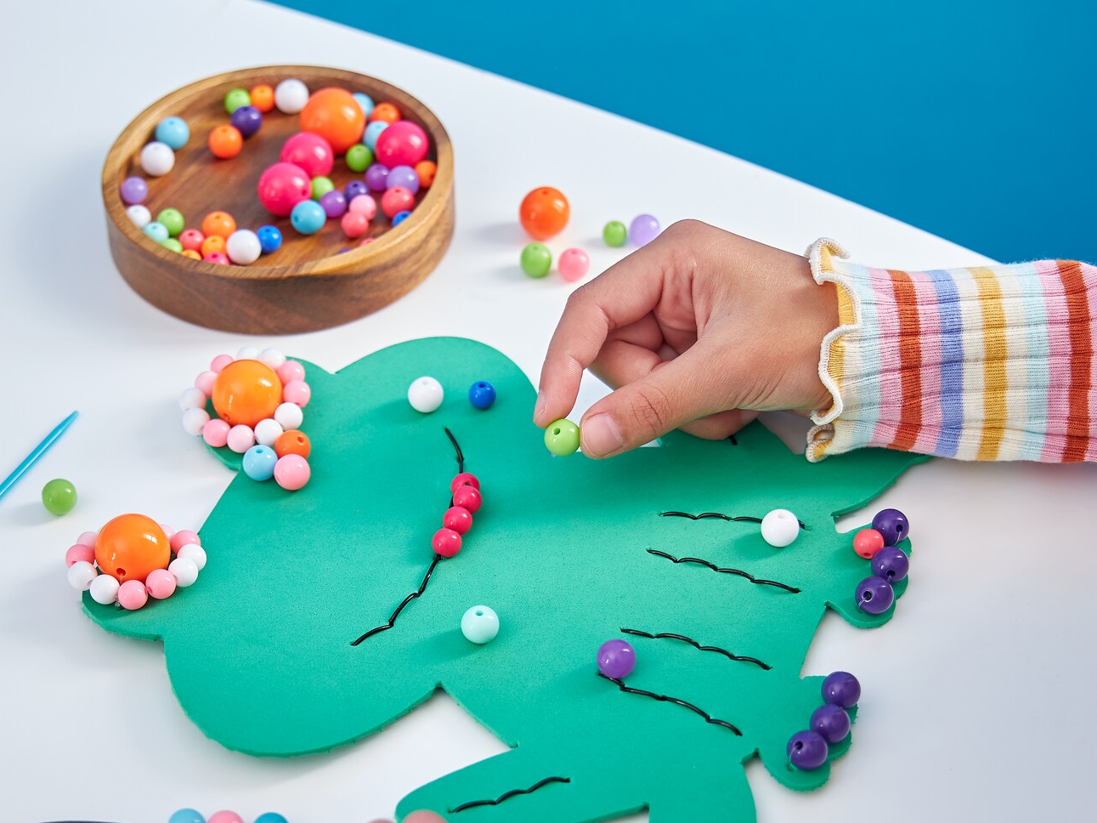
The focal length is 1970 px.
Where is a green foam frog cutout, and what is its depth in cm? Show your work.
Location: (543, 595)
Edges: (84, 601), (885, 620)
Size in pixels = sqrt((885 - 84)^2 + (620 - 601)^2) = 801 px
True size: about 24.9 cm
Depth = focal length * true size / size in pixels = 1970 * 24.9 / 801 = 61.2 cm
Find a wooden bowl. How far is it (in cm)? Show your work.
Location: (232, 189)
Edges: (104, 196), (449, 240)
Size in pixels = sqrt((449 - 104)^2 + (240 - 196)^2) = 348 px
True size: about 12.4 cm
Depth = focal length * true size / size in pixels = 1970 * 12.4 / 348 = 70.2 cm
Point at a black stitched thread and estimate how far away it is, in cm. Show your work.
Location: (699, 647)
Edges: (623, 629), (769, 665)
Size in pixels = sqrt((769 - 623)^2 + (665 - 629)^2) = 150 px
True size: about 4.6 cm
Depth = focal length * true size / size in pixels = 1970 * 4.6 / 150 = 60.4 cm
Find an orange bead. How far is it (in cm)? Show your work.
Location: (132, 547)
Edges: (95, 550), (170, 545)
Size in pixels = sqrt((170 - 95)^2 + (550 - 545)^2) = 75 px
True size: about 2.3 cm
Depth = focal length * true size / size in pixels = 1970 * 2.3 / 75 = 60.4 cm
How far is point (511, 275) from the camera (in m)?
0.72
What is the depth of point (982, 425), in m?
0.64
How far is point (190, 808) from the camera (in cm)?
57.6
